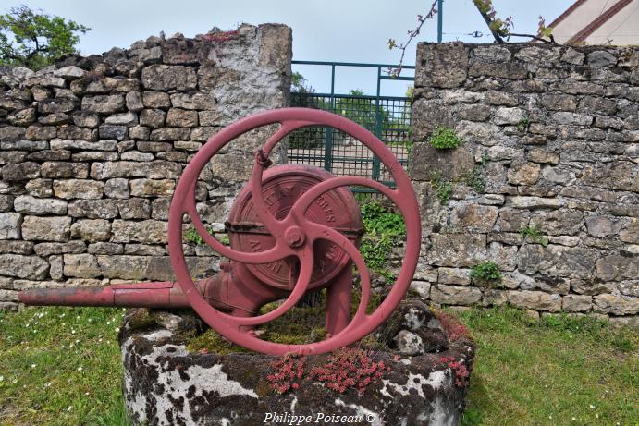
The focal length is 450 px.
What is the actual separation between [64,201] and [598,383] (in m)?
4.69

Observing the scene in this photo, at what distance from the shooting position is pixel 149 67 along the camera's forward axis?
4.06m

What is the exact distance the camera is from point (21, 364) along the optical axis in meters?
3.11

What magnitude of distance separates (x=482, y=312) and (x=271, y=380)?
113 inches

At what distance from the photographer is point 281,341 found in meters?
2.31

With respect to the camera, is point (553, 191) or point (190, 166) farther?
point (553, 191)

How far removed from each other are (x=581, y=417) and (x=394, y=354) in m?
1.52

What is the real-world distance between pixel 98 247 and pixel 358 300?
2784 mm

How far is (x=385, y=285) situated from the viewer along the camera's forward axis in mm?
2947

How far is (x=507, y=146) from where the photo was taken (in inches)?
159

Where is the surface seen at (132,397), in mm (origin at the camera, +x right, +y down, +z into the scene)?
(-848, 840, 2023)

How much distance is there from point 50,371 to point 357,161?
132 inches

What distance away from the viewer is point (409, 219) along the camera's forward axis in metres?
1.98

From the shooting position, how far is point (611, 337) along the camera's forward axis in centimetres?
390

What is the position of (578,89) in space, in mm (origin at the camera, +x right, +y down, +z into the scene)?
(2286, -1094, 3934)

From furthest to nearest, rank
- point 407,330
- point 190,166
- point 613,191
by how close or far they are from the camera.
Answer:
point 613,191 > point 407,330 > point 190,166

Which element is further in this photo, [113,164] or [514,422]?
[113,164]

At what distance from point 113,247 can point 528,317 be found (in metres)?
3.94

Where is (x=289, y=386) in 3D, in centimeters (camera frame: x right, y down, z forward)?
(-12, 70, 180)

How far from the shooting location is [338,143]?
4863mm

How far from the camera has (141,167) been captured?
4.15m

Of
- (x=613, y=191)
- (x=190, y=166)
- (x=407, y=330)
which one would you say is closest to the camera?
(x=190, y=166)
